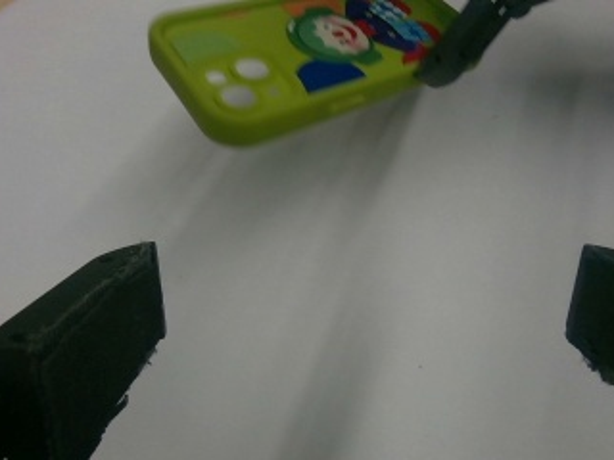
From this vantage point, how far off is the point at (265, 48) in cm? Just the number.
17.3
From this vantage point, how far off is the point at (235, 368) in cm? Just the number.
19.1
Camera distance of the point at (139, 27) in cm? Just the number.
32.3
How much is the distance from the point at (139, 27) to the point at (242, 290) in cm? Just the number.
23.6
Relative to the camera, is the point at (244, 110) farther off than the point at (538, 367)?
no
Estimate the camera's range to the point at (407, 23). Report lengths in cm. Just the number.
20.0
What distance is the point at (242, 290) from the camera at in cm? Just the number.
21.1
